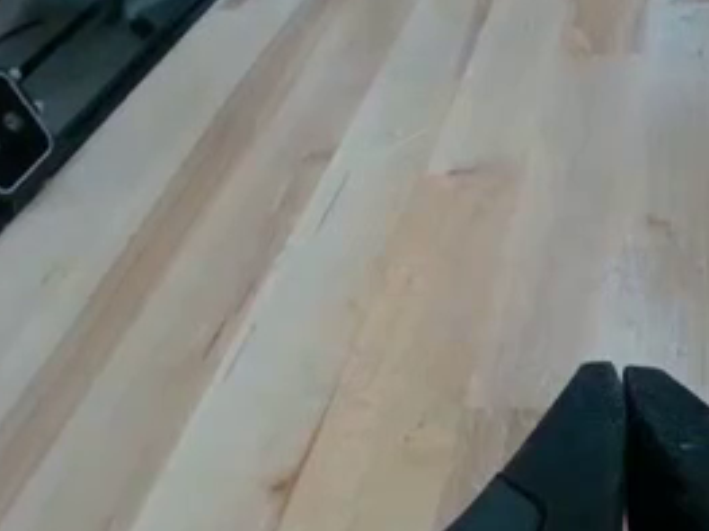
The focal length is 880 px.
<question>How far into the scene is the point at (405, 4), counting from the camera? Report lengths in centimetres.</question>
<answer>About 51.3 centimetres.</answer>
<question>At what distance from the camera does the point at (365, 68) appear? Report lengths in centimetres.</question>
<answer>About 46.2 centimetres.</answer>
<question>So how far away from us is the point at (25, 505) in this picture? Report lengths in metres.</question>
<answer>About 0.295 metres.</answer>
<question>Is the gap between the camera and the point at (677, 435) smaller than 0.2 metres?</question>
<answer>Yes.</answer>
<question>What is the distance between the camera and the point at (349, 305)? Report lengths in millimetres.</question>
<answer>About 322 millimetres.</answer>
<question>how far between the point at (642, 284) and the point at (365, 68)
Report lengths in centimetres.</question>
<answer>About 22.5 centimetres.</answer>
